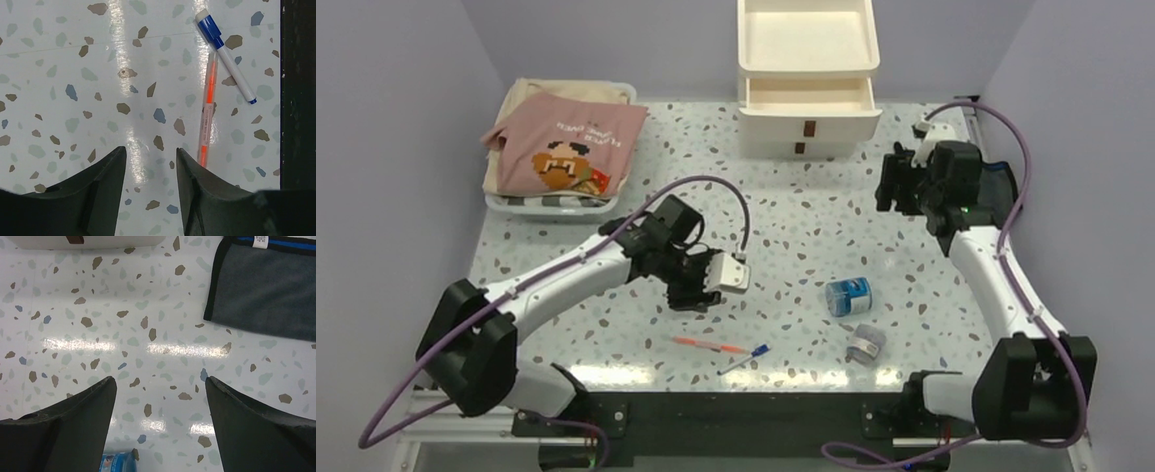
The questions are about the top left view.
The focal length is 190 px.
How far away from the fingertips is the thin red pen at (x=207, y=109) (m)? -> approximately 0.093 m
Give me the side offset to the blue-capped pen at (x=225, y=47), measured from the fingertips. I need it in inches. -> 2.9 in to the right
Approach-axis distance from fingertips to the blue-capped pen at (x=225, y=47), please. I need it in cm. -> approximately 10.6 cm
